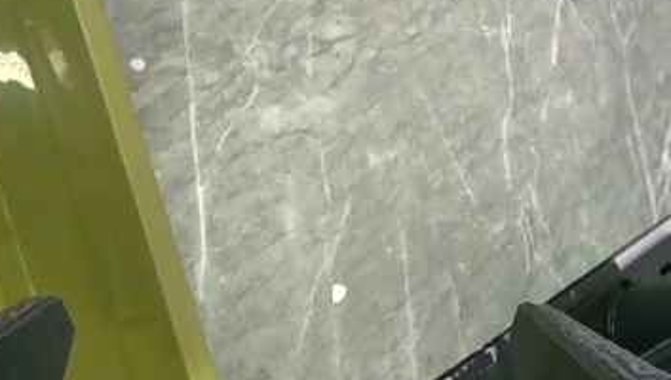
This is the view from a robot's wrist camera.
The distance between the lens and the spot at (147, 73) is 41.1 cm.
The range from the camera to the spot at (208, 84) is 42.8 cm.
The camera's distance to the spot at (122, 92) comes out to 22.5 cm.
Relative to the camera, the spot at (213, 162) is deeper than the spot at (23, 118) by 15.2 cm.
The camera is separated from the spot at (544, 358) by 12.7 cm.
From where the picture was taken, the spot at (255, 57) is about 44.7 cm away.
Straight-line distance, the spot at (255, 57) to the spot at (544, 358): 34.4 cm.
